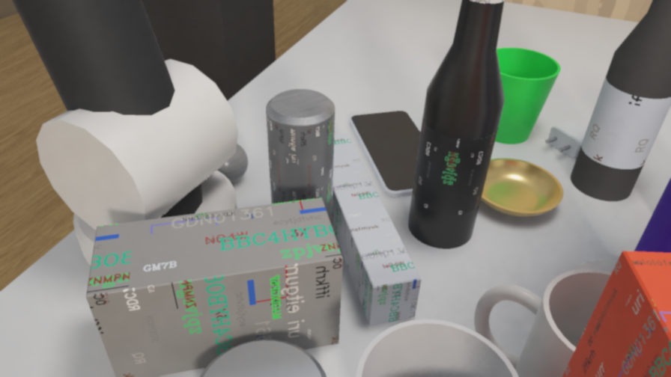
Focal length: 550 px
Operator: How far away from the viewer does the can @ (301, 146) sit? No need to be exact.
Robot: ~16 inches
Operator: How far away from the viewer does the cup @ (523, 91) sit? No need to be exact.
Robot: ~23 inches
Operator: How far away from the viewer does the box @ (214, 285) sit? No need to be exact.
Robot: ~13 inches
